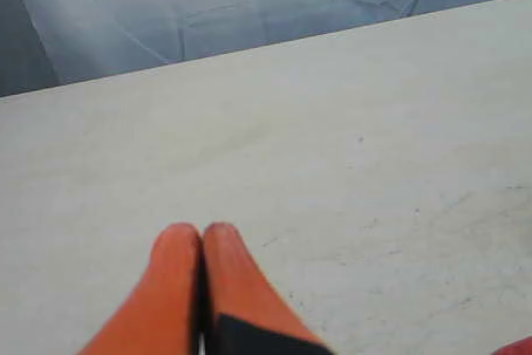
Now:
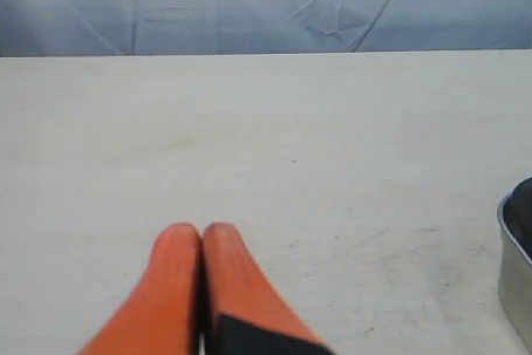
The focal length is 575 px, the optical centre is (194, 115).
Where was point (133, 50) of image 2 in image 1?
[182, 57]
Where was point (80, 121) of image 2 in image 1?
[142, 134]
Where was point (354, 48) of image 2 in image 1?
[409, 13]
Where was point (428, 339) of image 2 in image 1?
[530, 302]
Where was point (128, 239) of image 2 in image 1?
hidden
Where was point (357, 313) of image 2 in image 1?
[450, 285]
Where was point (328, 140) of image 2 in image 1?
[394, 111]
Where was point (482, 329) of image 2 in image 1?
out of view
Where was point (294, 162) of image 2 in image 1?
[361, 140]
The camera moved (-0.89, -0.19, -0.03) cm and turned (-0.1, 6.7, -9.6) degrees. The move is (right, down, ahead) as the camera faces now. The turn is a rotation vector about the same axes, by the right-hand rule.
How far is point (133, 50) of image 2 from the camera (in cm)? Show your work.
Same point in image 1: (182, 57)
Lens distortion: small
With the camera's turn undone = (182, 57) rotated by (0.1, -6.7, 9.6) degrees = (125, 49)
Parallax in x = 125 - 133 = -8 px, too small to triangulate
Estimated depth ≈ 76.1 cm
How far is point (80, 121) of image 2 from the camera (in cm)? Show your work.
Same point in image 1: (142, 134)
Lens distortion: small
With the camera's turn undone = (142, 134) rotated by (0.1, -6.7, 9.6) degrees = (71, 119)
Parallax in x = 71 - 80 = -9 px, too small to triangulate
Estimated depth ≈ 56.5 cm
